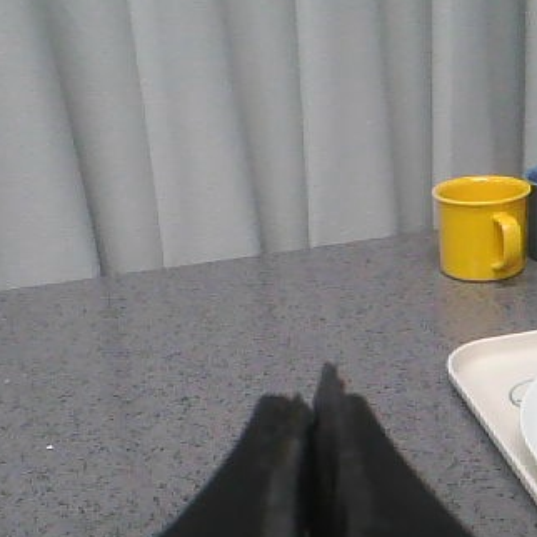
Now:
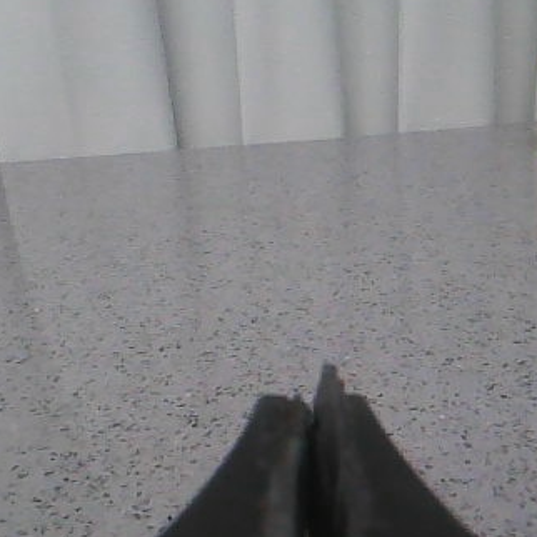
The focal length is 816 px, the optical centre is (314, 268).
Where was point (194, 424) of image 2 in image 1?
out of view
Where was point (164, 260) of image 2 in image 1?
[97, 425]
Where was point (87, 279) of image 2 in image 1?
[25, 452]
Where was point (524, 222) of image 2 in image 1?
[425, 361]
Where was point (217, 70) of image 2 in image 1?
[136, 199]
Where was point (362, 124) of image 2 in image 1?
[276, 239]
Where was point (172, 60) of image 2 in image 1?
[92, 192]
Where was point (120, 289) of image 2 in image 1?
[58, 464]
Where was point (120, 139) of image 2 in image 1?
[44, 269]
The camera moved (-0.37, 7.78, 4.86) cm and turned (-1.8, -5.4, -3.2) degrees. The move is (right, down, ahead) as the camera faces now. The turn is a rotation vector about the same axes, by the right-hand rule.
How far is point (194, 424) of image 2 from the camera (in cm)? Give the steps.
Same point in image 1: out of view, so can't triangulate
Depth ~ 30.0 cm
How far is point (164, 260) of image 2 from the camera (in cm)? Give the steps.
Same point in image 1: (97, 425)
Lens distortion: small
Without the rotation = (97, 425) rotated by (1.8, 5.4, 3.2) degrees = (171, 386)
Shift in y = 386 - 260 = 126 px
Pixels from centre = 386 - 268 = 118 px
Depth = (focal length * move down - pixels from centre * move ahead) / shift = (816 * 7.78 - 118 * 4.86) / 126 = (6348.48 - 573.48) / 126 = 5775 / 126 = 45.8 cm
